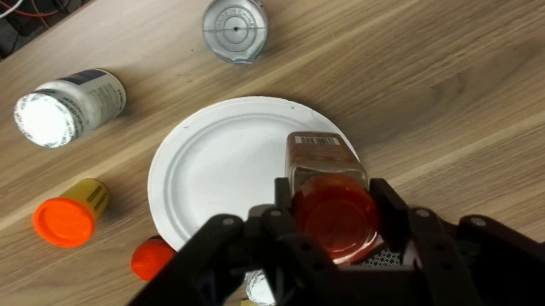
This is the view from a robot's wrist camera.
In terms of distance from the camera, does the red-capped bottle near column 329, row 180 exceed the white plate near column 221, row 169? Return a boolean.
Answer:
false
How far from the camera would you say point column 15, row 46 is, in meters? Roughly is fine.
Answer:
1.26 m
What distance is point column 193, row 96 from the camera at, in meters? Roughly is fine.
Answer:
0.29 m
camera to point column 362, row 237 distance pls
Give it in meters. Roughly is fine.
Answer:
0.15 m
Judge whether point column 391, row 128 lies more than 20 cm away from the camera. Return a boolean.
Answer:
true
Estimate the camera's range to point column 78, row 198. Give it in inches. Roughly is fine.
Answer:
11 in
